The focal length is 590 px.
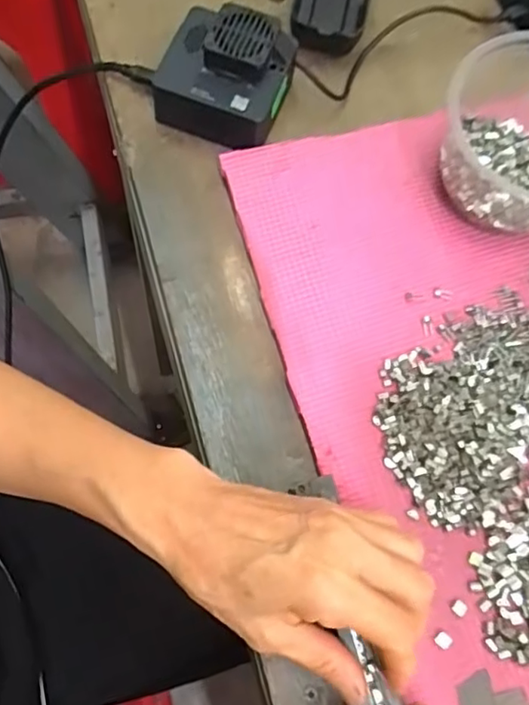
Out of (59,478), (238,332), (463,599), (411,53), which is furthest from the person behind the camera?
(411,53)

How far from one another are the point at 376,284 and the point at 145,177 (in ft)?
0.558

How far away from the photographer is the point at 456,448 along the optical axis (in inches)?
12.97

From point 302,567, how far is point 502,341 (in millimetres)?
202

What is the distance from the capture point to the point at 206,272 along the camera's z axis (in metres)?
0.380

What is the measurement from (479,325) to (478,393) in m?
0.048

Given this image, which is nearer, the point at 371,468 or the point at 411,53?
the point at 371,468

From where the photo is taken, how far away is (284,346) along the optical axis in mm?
359

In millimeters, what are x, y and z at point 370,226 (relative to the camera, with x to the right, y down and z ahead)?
(67, -80, 398)

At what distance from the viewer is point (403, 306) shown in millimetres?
375

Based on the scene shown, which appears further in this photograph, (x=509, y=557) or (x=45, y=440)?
(x=509, y=557)

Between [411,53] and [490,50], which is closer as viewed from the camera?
[490,50]

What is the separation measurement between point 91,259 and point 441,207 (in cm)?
68.0

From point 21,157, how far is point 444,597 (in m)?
0.833

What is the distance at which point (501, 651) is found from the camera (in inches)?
11.89

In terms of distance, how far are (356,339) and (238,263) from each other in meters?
0.090

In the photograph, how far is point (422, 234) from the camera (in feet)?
1.303

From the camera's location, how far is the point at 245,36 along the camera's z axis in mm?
393

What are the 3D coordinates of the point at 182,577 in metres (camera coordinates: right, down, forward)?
(-0.037, 0.102, 0.254)

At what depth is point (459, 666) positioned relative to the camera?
30.1 centimetres

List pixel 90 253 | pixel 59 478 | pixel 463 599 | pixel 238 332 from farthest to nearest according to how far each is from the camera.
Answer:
pixel 90 253, pixel 238 332, pixel 463 599, pixel 59 478

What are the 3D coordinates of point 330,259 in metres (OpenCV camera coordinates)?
(0.040, -0.057, 0.385)

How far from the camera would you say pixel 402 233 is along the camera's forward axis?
397 mm
